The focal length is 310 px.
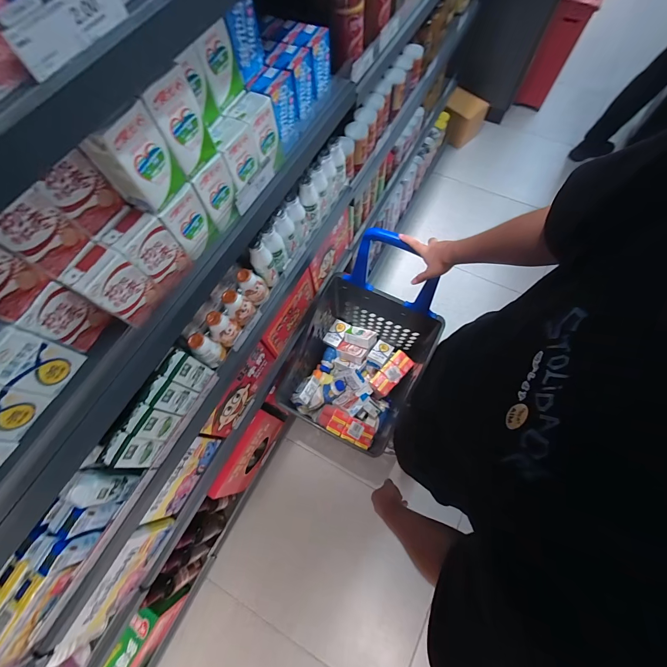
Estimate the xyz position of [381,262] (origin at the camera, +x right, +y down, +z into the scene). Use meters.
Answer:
(0.229, -0.336, 1.493)

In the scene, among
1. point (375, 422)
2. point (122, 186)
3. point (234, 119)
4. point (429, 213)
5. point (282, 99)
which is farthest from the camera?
point (429, 213)

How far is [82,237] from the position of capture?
1.273 feet

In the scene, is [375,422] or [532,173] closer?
[375,422]

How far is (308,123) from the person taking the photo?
1.989ft

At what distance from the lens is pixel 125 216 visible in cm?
41.3

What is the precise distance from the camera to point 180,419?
0.647 m

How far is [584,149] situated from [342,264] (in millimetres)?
1729

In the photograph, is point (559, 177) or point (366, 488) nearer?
point (366, 488)

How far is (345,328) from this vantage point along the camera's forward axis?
1.183 m

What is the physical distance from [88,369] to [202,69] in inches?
17.65

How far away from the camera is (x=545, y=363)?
29.0 cm

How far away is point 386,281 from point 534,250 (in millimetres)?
1059

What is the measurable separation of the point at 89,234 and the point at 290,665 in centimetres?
176.3

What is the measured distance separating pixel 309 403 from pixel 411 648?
96.9 centimetres

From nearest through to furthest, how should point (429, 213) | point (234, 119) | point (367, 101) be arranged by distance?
point (234, 119), point (367, 101), point (429, 213)

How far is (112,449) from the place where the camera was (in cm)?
53.9

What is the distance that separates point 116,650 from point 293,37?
1524 mm

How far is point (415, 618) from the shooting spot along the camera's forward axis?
46.50 inches

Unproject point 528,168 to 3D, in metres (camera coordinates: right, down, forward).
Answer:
(1.164, -0.984, 1.875)

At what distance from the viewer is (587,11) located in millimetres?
1573

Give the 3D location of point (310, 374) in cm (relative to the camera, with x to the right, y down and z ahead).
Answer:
(-8.7, 15.4, 117.9)

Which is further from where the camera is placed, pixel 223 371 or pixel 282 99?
pixel 223 371
